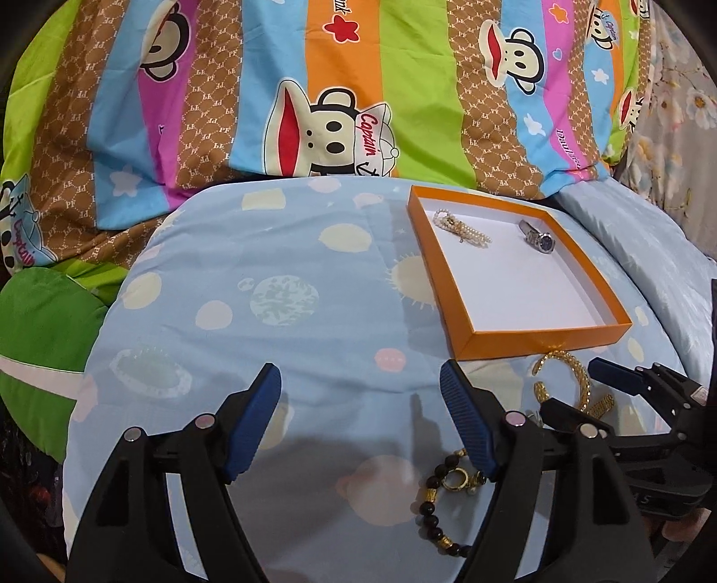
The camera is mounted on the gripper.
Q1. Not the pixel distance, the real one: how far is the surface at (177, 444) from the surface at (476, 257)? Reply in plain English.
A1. I get 10.9 in.

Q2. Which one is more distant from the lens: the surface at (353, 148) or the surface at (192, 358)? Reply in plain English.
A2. The surface at (353, 148) is more distant.

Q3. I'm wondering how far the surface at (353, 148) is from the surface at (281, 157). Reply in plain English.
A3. Looks like 4.3 in.

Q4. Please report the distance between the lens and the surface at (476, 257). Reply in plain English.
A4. 10.2 in from the camera.

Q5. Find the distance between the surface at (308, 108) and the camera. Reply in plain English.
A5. 13.2 in or so.

